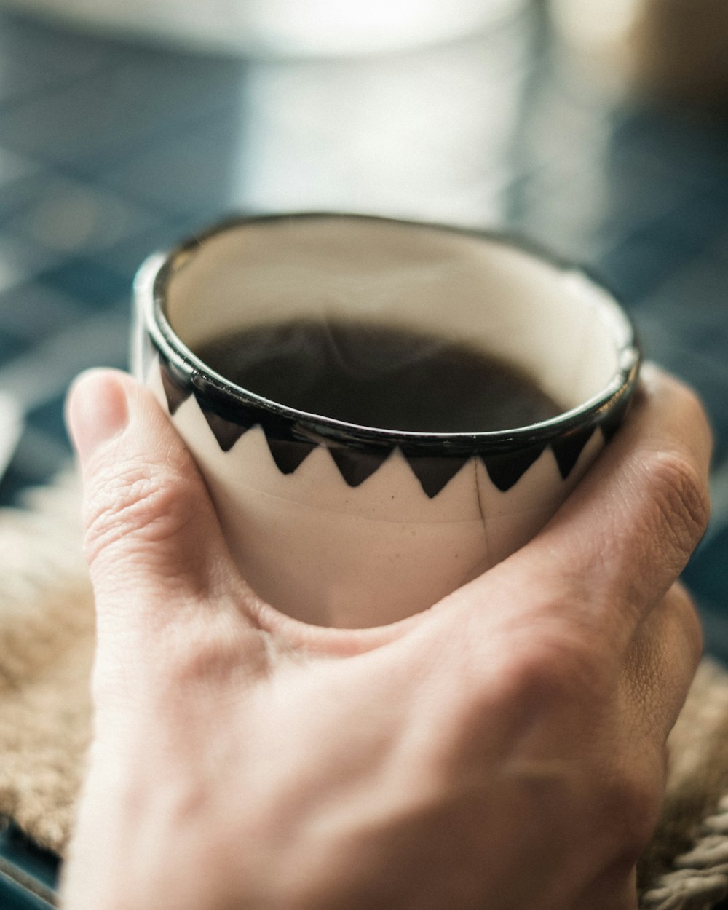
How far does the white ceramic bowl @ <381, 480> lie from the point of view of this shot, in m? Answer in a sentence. From the lens, the white ceramic bowl @ <381, 480> is about 0.26 meters away.
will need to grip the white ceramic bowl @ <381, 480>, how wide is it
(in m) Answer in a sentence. Edge to edge, the white ceramic bowl @ <381, 480> spans 0.08 meters.
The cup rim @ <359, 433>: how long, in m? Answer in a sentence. The maximum extent of the cup rim @ <359, 433> is roughly 0.09 meters.
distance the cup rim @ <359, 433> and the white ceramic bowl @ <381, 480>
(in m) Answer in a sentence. The vector from the cup rim @ <359, 433> to the white ceramic bowl @ <381, 480> has a length of 0.01 meters.
